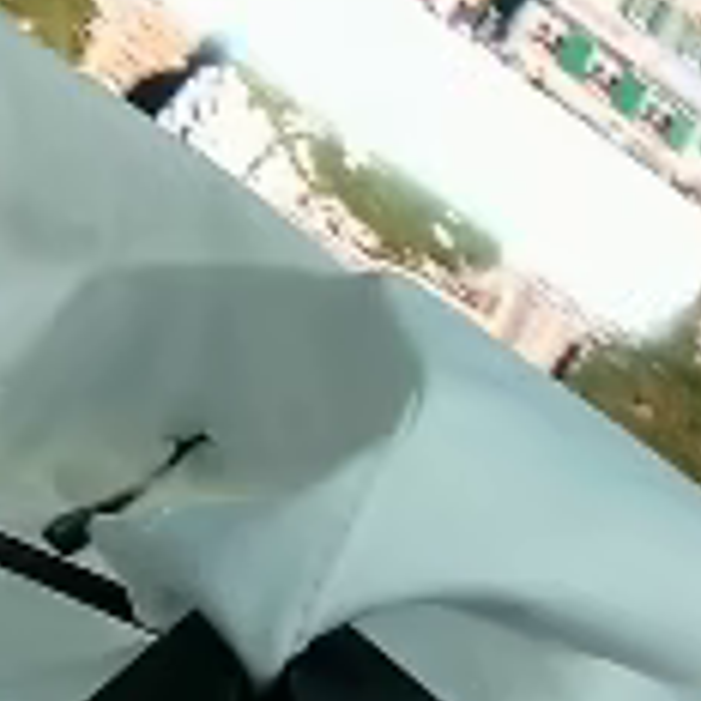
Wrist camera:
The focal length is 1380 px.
1. Tell me how far into the scene point 625,226 sits, measured from the camera. Roughly is fine.
51 cm
2. Depth reading at point 601,45? Roughly is fine.
51 cm
3. How much distance separates the camera from point 528,311? Roughly is fine.
50 cm
4. Please give distance of point 389,172 from point 238,117. Roughly is fine.
6 cm
5. So is point 238,117 further from the camera than 79 cm, would you say?
no
6. the depth at point 359,135? Roughly is fine.
48 cm
